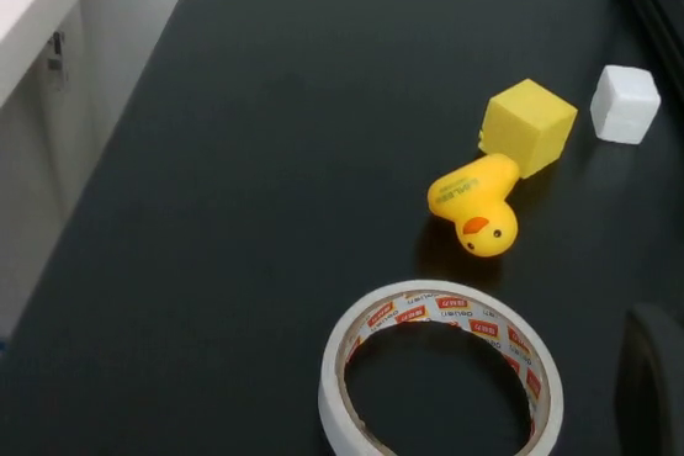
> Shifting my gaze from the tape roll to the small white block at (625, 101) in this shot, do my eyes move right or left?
Right.
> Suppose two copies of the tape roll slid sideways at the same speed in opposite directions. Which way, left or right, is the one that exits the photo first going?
Right.
